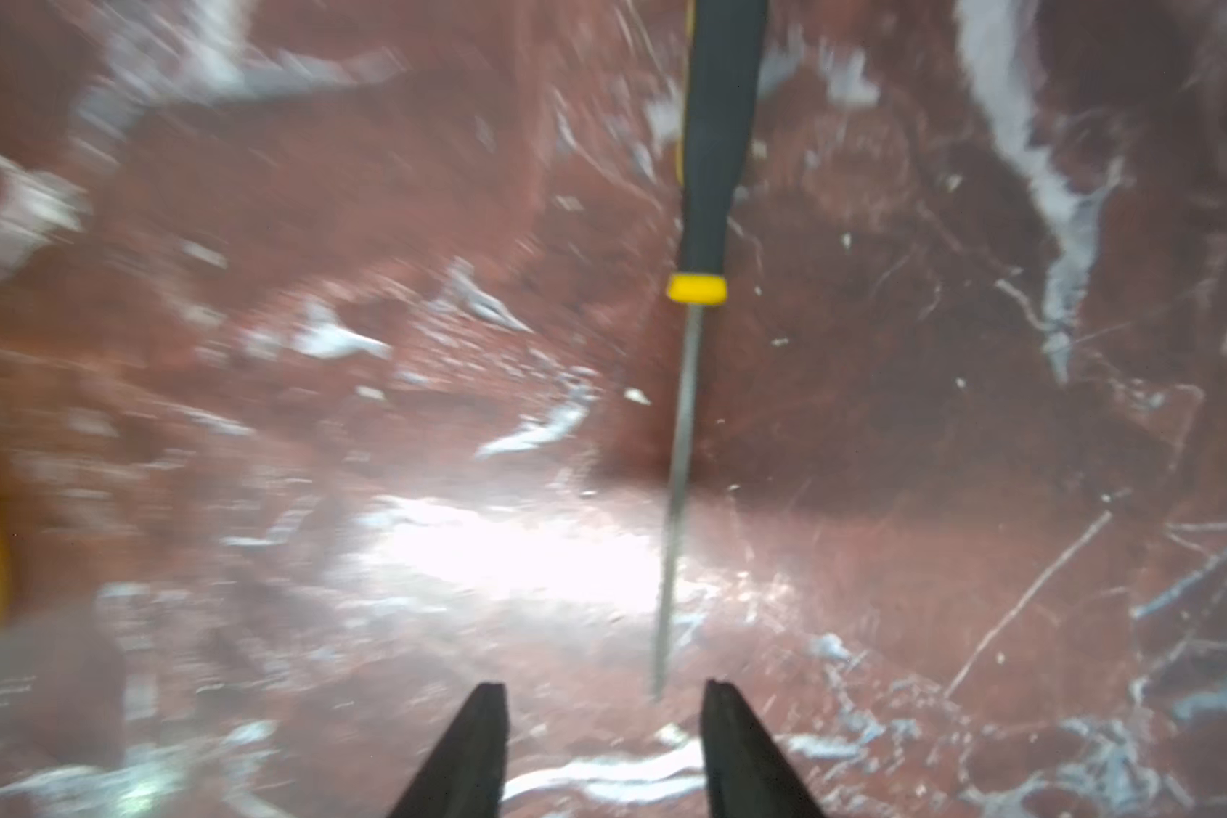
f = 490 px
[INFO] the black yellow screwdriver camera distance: 3.7 in
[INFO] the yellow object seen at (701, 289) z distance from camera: 4.2 in
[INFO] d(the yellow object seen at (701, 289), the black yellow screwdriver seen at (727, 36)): 1.7 in
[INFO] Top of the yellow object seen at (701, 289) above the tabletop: 0.6 in
